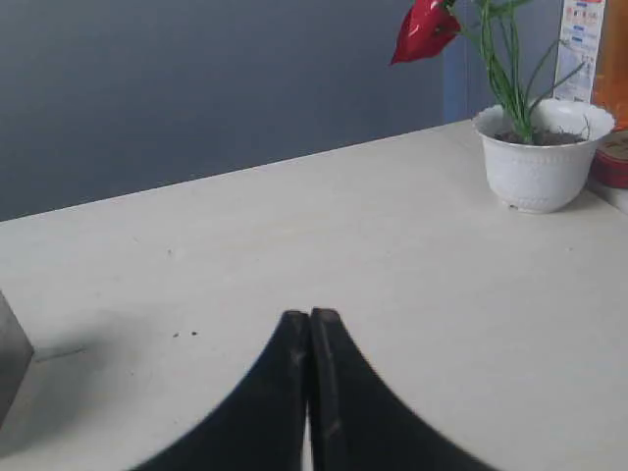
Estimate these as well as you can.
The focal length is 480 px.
Judging from the image, how far is pixel (207, 122) from pixel (527, 268)?
A) 16 in B) 28 in
Answer: B
In the actual world, the red flower at (426, 29) is how far from pixel (606, 210)?
A) 14 in B) 25 in
Answer: A
which of the red flower at (426, 29) and pixel (606, 210) does the camera see from farther away
A) the red flower at (426, 29) B) pixel (606, 210)
Answer: A
Relative to the camera, is pixel (527, 268) nearer than pixel (568, 446)?
A) Yes B) No
Answer: B
Give me the range from the camera to pixel (207, 122).
A) 58 in B) 25 in C) 16 in D) 38 in
Answer: D
Pixel (412, 66) or pixel (431, 167), farther from camera?
A) pixel (412, 66) B) pixel (431, 167)
Answer: A
Between pixel (431, 167) and pixel (568, 446), what's the distance?
A) 23 in B) 15 in
Answer: B
